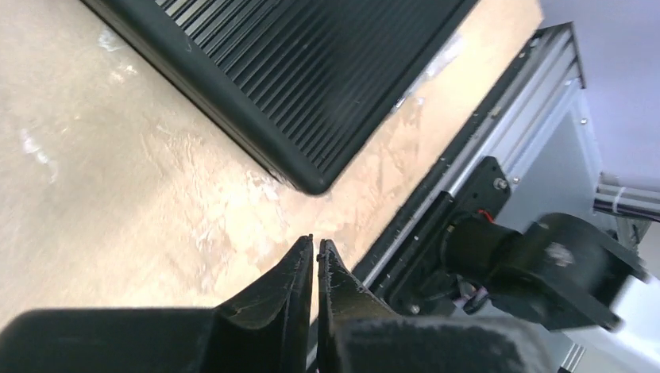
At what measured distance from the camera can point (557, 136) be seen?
0.45 m

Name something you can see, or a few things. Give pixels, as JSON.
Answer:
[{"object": "case", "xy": [310, 74]}]

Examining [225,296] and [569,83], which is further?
[569,83]

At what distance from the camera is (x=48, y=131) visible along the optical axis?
0.18 metres

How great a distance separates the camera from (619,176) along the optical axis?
529mm

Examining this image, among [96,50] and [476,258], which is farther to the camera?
[476,258]

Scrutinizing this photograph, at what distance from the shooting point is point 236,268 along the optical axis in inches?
10.07

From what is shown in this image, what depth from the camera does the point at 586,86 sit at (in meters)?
0.46

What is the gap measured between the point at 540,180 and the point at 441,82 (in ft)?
0.77

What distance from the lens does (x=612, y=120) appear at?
0.47m

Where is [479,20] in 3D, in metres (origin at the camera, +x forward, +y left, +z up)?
(0.337, -0.149, 0.166)

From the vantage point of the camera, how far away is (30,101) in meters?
0.18

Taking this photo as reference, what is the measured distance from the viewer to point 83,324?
0.03 metres

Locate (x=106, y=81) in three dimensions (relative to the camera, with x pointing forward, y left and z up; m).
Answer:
(0.191, 0.126, 0.059)

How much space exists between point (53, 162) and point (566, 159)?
0.57 metres

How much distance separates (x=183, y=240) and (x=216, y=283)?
0.138 ft

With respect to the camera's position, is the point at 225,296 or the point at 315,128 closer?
the point at 315,128

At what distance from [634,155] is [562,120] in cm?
14.5
